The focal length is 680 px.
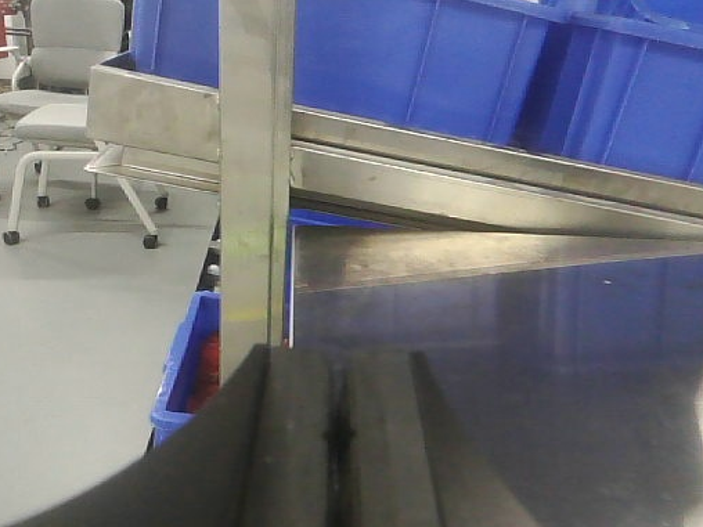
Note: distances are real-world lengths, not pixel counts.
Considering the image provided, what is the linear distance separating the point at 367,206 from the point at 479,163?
0.12m

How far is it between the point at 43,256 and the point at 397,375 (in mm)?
2430

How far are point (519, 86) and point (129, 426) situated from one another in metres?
1.20

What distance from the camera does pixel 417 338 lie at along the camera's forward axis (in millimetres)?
438

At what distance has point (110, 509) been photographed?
6.8 centimetres

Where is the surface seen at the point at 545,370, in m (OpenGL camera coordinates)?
(0.119, -0.065, -0.432)

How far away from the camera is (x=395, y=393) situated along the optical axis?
0.323 feet

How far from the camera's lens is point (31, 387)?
1.62 meters

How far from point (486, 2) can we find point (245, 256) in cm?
37.4

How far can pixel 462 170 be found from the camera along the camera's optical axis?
68.0 cm

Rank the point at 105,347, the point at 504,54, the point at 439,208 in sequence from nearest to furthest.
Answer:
the point at 439,208
the point at 504,54
the point at 105,347

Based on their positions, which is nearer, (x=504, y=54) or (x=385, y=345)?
(x=385, y=345)

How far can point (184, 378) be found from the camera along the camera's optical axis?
1.02 metres

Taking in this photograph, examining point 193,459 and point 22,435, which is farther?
point 22,435

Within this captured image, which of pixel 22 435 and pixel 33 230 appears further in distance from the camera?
pixel 33 230

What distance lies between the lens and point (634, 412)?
39.0 centimetres

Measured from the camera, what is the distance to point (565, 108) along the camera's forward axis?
75.6 centimetres

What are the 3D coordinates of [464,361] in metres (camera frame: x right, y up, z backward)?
(0.069, -0.060, -0.429)

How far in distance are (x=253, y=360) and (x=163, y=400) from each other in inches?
36.65

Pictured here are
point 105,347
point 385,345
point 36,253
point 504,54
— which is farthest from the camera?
point 36,253

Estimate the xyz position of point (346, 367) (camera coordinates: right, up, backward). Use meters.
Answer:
(-0.001, -0.016, -0.106)

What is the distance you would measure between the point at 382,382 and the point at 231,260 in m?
0.55

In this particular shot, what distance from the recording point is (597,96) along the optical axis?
70.1 cm
